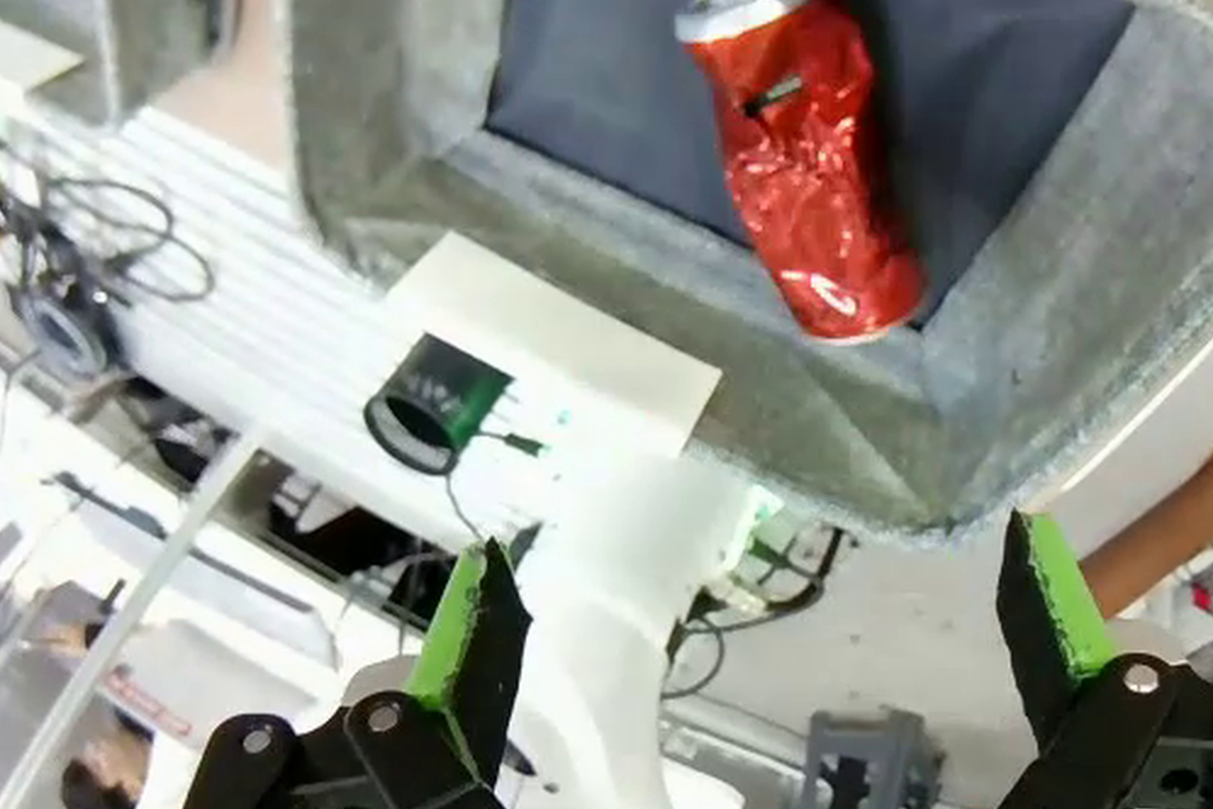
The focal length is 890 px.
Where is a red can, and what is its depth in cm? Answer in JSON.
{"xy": [778, 47], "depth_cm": 25.5}
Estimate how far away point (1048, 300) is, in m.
0.293
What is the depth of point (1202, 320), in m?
0.215
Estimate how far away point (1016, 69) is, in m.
0.277
